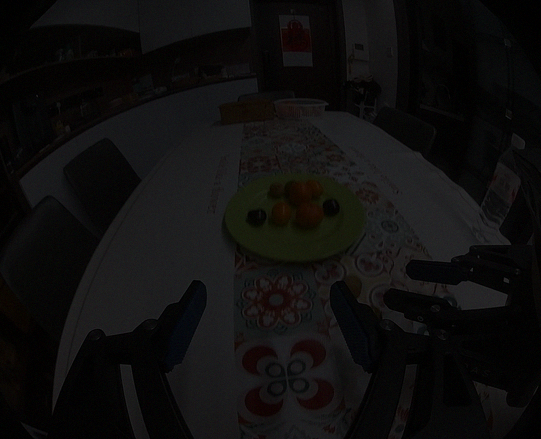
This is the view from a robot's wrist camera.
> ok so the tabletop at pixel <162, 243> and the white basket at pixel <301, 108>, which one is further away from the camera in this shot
the white basket
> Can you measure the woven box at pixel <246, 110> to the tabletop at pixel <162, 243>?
approximately 78.8cm
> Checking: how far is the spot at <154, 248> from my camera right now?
approximately 30.9cm
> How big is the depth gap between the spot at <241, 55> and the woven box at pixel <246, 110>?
approximately 63.6cm
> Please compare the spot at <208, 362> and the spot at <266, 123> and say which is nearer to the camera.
the spot at <208, 362>
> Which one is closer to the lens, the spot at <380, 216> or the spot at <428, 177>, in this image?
the spot at <380, 216>
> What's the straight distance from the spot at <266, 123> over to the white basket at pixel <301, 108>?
approximately 18.4cm
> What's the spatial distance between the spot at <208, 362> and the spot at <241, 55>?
approximately 226.2cm
